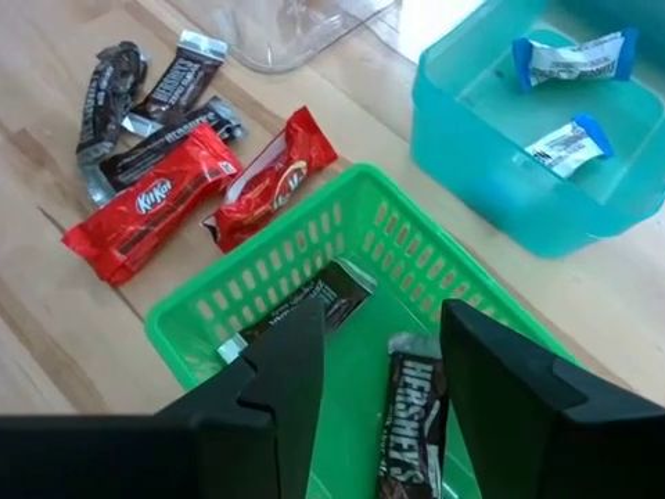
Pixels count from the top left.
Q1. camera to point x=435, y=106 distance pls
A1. 21.6 centimeters, roughly.

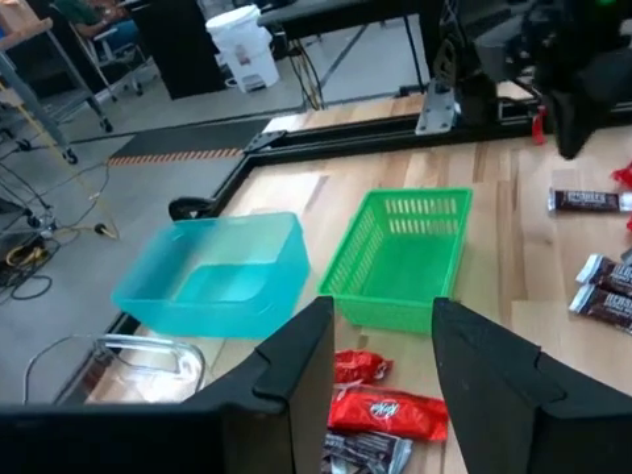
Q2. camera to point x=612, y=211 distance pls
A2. 39.9 centimeters, roughly.

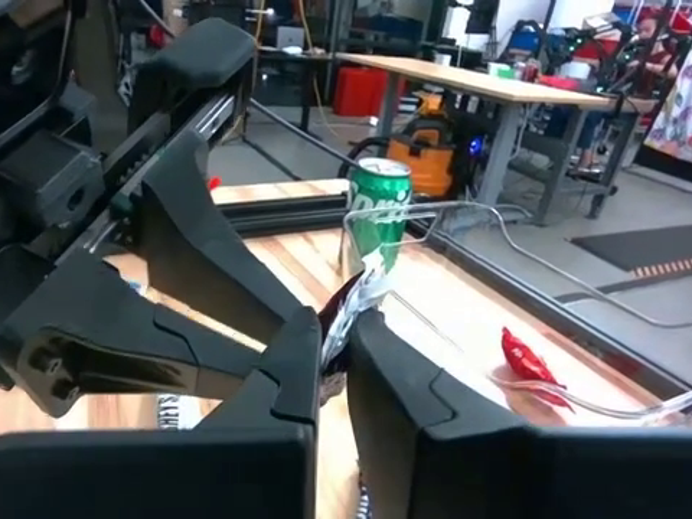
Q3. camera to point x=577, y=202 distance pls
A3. 388.7 centimeters, roughly.

